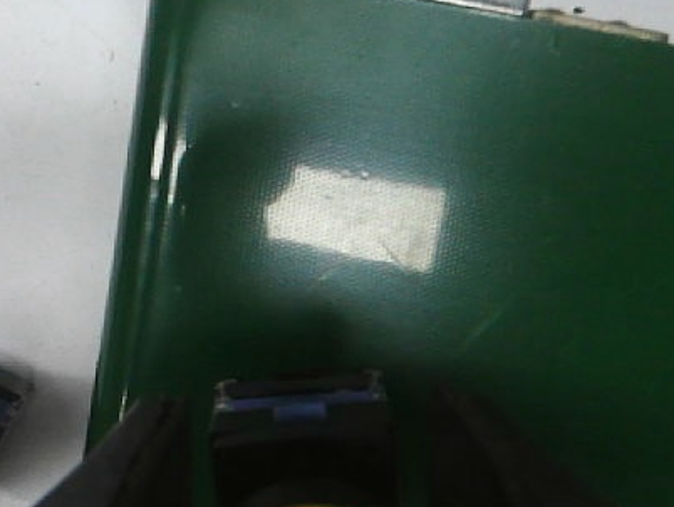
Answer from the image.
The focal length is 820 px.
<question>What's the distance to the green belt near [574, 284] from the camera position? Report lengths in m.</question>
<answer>0.185 meters</answer>
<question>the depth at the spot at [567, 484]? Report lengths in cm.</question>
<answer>9.5 centimeters</answer>
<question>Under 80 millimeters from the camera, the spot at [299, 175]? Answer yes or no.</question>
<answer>no</answer>
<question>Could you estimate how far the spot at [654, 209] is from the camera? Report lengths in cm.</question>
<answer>18.6 centimeters</answer>
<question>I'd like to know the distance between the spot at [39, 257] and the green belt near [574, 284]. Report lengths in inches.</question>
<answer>5.9 inches</answer>
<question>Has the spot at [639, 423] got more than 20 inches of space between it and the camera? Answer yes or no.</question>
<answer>no</answer>
